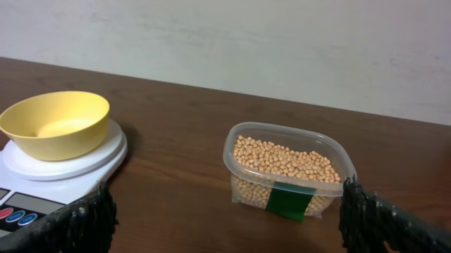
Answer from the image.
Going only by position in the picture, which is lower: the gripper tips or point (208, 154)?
In the picture, the gripper tips appear lower than point (208, 154).
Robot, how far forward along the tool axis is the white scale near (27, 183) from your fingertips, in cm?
The white scale near (27, 183) is 13.4 cm ahead.
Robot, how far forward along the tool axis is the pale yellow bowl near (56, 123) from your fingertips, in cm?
The pale yellow bowl near (56, 123) is 21.6 cm ahead.
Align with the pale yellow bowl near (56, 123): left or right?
Easy: left.
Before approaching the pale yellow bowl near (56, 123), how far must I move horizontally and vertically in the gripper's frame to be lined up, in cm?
In gripper coordinates, pointing the fingers straight at the pale yellow bowl near (56, 123) calls for a shift of 23.5 cm to the left and 5.8 cm down.
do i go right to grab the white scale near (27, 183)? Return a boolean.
false
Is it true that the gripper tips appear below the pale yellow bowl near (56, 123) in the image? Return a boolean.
True.
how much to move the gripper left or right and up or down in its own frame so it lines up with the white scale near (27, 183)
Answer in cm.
Aligning the claw with the white scale near (27, 183) in the gripper frame takes 22.4 cm to the left and 9.7 cm down.
